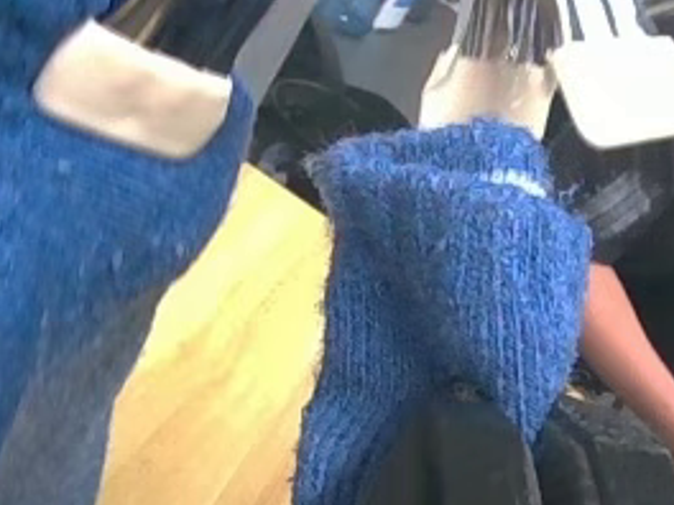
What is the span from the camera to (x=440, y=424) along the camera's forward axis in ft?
0.269

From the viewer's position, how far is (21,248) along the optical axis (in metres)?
0.109

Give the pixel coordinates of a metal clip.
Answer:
(588, 34)

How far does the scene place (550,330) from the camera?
88mm

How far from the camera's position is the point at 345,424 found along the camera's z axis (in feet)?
0.313

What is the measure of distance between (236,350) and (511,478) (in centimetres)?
45.8

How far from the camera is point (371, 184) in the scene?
94mm

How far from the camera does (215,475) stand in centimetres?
44.0

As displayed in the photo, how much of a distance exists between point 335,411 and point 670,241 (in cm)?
87.6

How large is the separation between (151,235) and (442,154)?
0.038 metres

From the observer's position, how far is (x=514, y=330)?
0.287 feet

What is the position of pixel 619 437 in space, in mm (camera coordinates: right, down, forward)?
(25, 16, 86)

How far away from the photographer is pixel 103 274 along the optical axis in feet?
0.379

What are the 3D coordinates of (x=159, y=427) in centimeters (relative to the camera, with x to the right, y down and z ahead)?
(-7.9, 7.9, 45.2)

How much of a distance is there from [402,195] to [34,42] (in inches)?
1.69

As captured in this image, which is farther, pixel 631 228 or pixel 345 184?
pixel 631 228
